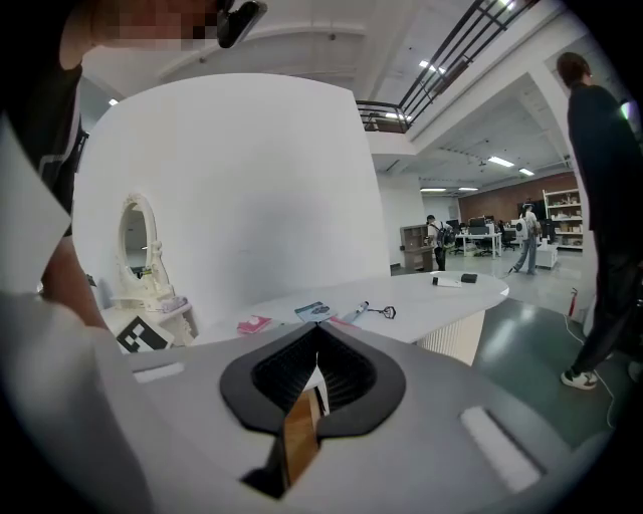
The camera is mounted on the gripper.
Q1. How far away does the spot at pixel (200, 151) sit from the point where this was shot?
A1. ~69.8 centimeters

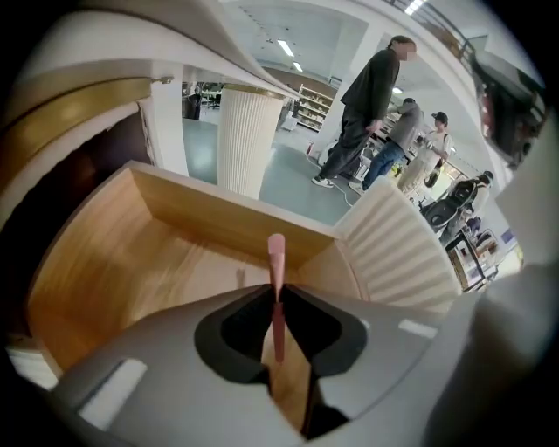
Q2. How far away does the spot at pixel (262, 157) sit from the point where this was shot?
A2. ~67.1 centimeters

